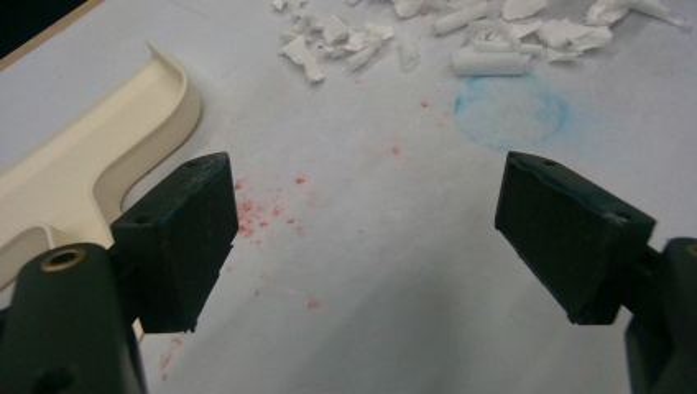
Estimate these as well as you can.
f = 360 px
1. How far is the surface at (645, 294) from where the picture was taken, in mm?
65 millimetres
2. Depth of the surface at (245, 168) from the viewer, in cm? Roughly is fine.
18 centimetres
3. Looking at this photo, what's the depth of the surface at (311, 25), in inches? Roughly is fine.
9 inches
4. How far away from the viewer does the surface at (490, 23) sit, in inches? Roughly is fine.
7 inches
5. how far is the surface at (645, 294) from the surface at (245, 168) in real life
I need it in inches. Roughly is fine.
6 inches
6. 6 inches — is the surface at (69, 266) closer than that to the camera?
yep
